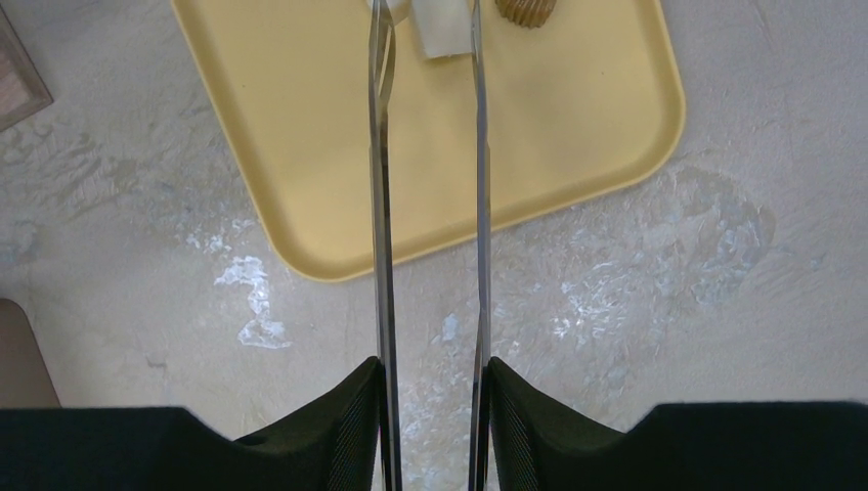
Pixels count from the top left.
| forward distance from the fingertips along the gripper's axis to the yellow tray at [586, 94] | 13.2 centimetres. |
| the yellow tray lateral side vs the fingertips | Right. |
